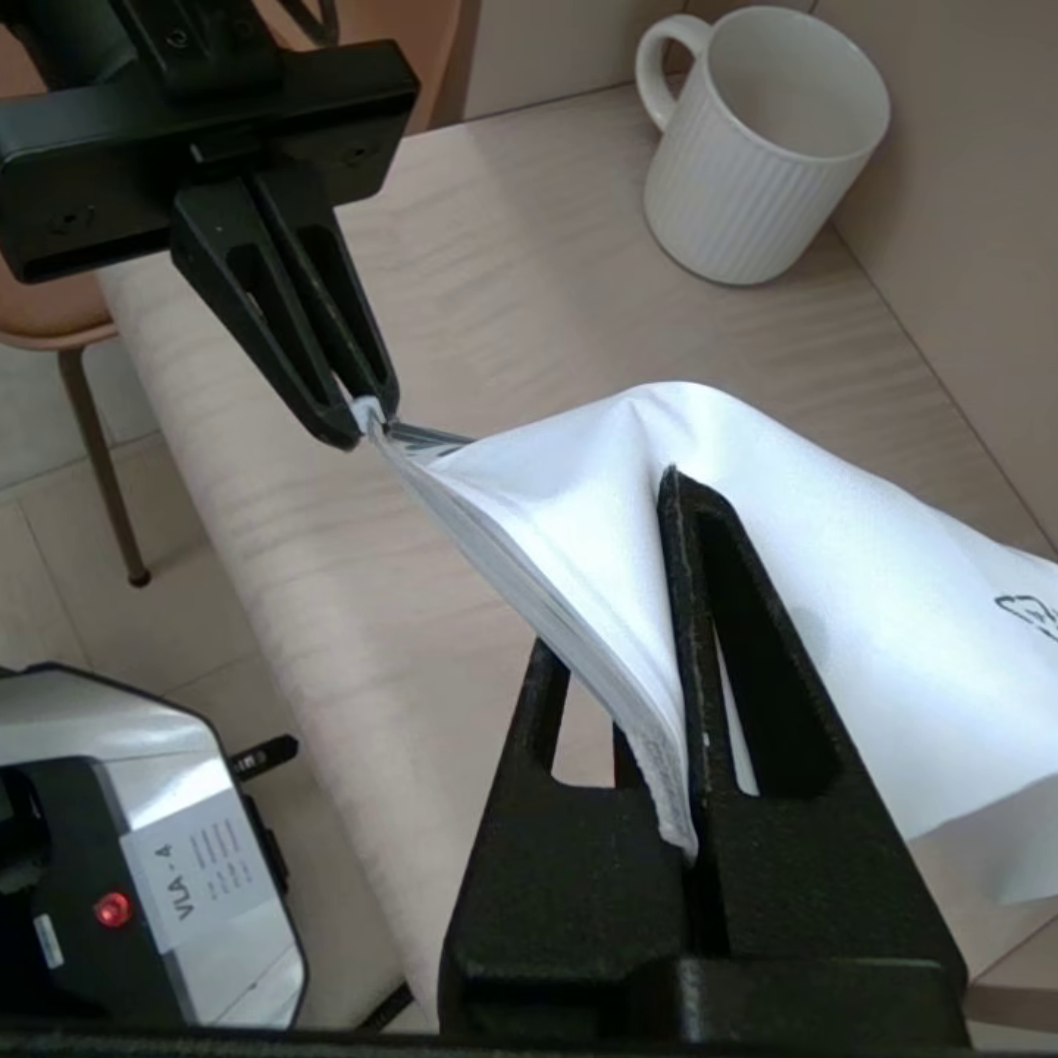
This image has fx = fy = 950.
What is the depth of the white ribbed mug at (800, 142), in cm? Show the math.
Physical size ≈ 10.4 cm
Endpoints: (657, 151), (880, 137)
Size in pixels = √((880 − 657)² + (151 − 137)²) = 223 px
Depth = focal length × physical size ÷ size in pixels = 950 × 10.4 ÷ 223 = 44.3 cm
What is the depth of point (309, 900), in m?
1.055
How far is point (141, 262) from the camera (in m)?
0.441
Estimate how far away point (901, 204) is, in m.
0.488
